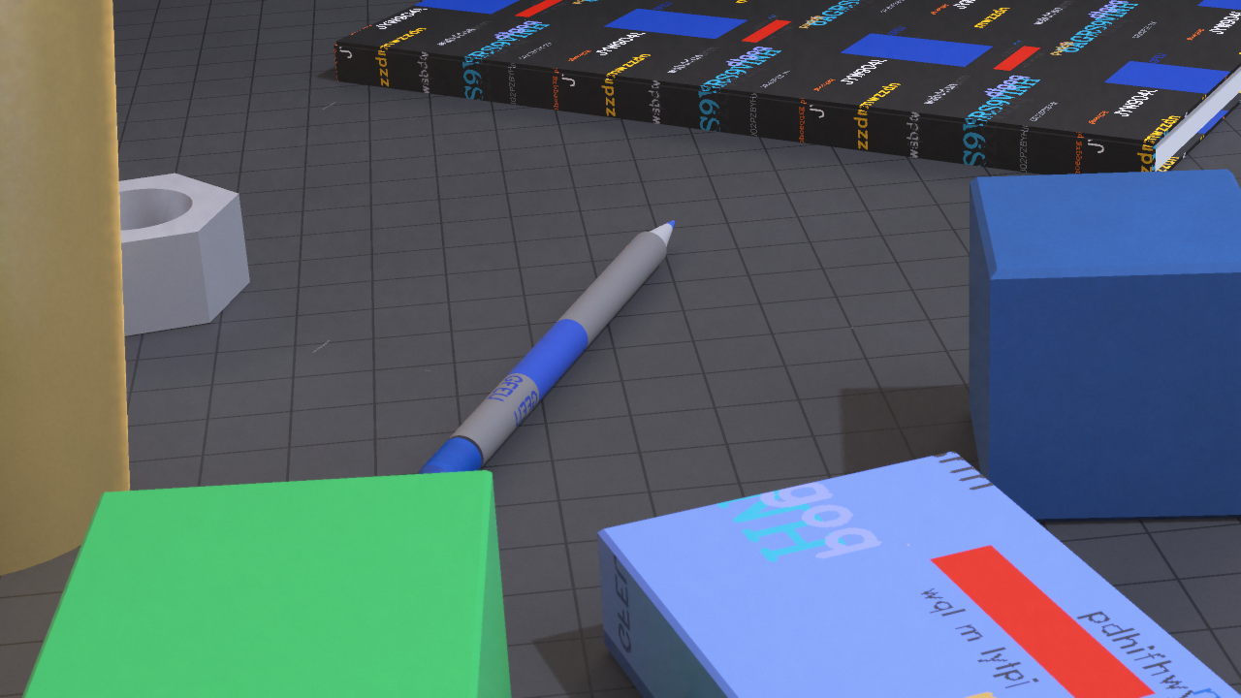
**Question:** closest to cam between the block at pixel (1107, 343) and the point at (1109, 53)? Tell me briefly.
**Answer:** The block at pixel (1107, 343).

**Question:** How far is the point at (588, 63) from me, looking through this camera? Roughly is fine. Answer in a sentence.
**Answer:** It's about 62 centimeters away.

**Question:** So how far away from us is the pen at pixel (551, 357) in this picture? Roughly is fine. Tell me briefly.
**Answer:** Estimated at 46 centimeters.

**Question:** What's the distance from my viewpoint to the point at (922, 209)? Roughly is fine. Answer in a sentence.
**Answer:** That's 54 centimeters.

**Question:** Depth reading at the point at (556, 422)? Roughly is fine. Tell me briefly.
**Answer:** Approximately 45 centimeters.

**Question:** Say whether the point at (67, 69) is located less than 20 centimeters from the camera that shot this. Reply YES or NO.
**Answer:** NO

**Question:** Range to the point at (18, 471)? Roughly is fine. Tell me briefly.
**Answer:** Close to 40 centimeters.

